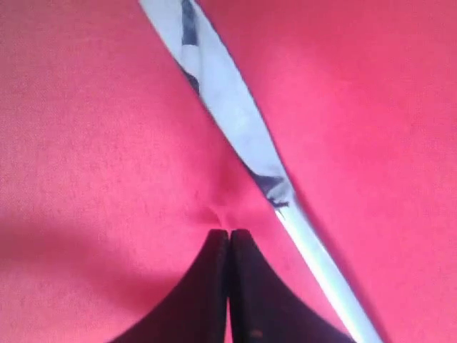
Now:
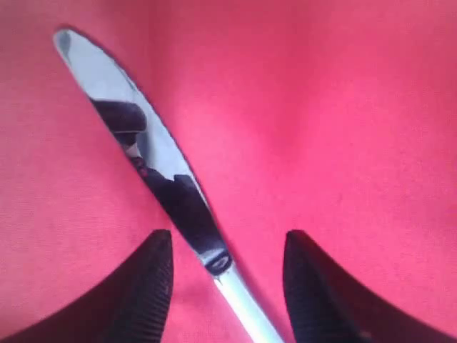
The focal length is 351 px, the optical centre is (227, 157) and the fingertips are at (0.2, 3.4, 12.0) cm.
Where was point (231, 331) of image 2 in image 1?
[291, 262]
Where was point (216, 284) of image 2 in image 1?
[277, 215]
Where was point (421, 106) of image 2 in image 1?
out of view
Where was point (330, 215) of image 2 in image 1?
[401, 149]
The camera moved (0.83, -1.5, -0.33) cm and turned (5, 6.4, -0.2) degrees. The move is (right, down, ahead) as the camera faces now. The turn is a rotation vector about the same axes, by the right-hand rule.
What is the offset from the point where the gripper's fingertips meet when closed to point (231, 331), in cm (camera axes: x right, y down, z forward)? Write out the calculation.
In image 1: (291, 262)
Lens distortion: small
With the camera's turn undone = (291, 262) rotated by (-5, -6.4, 0.2) degrees = (252, 295)
Shift in y = 295 - 331 = -36 px
Pixels from centre = 295 - 157 = 138 px
Depth = (focal length * move down - pixels from centre * move ahead) / shift = (351 * (-1.5) - 138 * (-0.33)) / (-36) = (-526.5 - (-45.54)) / (-36) = -480.96 / (-36) = 13.4 cm
Right of the camera = (x - centre x) * depth / focal length = (231 - 227) * 13.4 / 351 = 0.2 cm
Down from the camera = (y - centre y) * depth / focal length = (331 - 157) * 13.4 / 351 = 6.6 cm
Offset = (right, down, depth) - fingertips = (0.2, 6.6, 13.4) - (0.2, 3.4, 12.0) = (0.0, 3.2, 1.4) cm
Between the fingers? no
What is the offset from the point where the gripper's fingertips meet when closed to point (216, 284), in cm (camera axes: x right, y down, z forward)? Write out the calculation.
In image 1: (277, 215)
Lens distortion: small
With the camera's turn undone = (277, 215) rotated by (-5, -6.4, 0.2) degrees = (238, 246)
Shift in y = 246 - 284 = -38 px
Pixels from centre = 246 - 157 = 89 px
Depth = (focal length * move down - pixels from centre * move ahead) / shift = (351 * (-1.5) - 89 * (-0.33)) / (-38) = (-526.5 - (-29.37)) / (-38) = -497.13 / (-38) = 13.1 cm
Right of the camera = (x - centre x) * depth / focal length = (216 - 227) * 13.1 / 351 = -0.4 cm
Down from the camera = (y - centre y) * depth / focal length = (284 - 157) * 13.1 / 351 = 4.7 cm
Offset = (right, down, depth) - fingertips = (-0.4, 4.7, 13.1) - (0.2, 3.4, 12.0) = (-0.6, 1.3, 1.1) cm
Between the fingers? maybe
